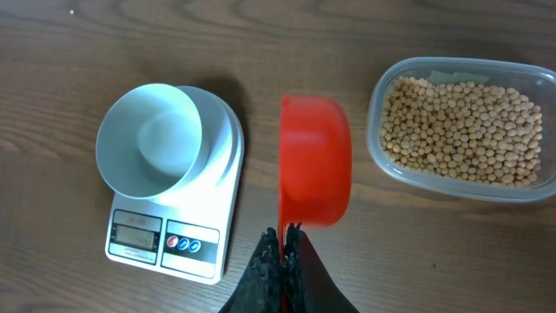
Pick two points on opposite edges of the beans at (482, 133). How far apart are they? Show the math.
Physical size ≈ 13.6 cm
Edges: (382, 120), (539, 141)
Apparent size = sqrt((539 - 382)^2 + (141 - 120)^2) = 158 px
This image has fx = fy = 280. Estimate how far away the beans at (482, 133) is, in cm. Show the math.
Depth = focal length * physical size / apparent size = 280 * 13.6 / 158 = 24.1 cm
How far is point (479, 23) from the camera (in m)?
0.326
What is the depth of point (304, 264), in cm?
7.1
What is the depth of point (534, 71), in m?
0.237
